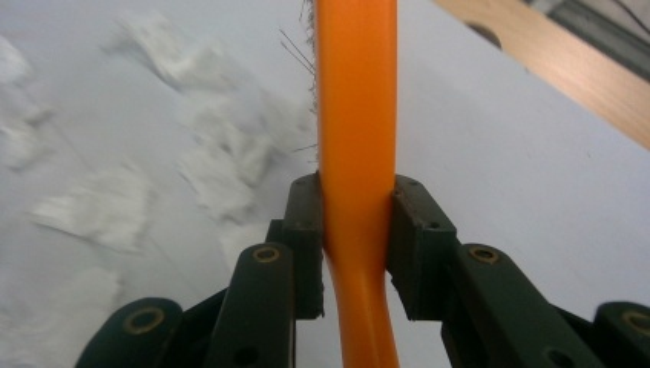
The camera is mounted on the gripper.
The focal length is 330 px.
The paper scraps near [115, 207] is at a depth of 197 millimeters.
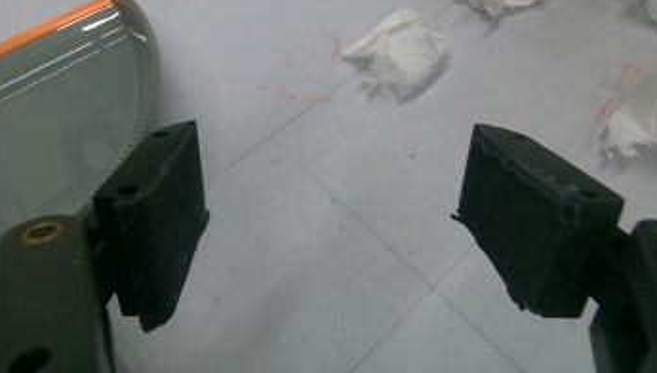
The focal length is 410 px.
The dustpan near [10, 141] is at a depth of 176 millimeters.
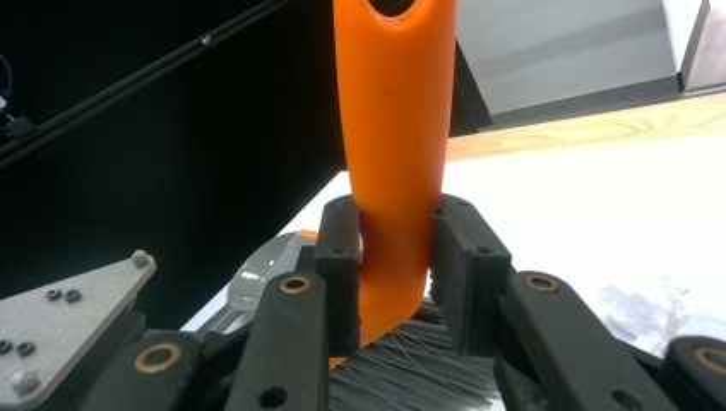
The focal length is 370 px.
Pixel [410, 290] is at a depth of 103 millimeters.
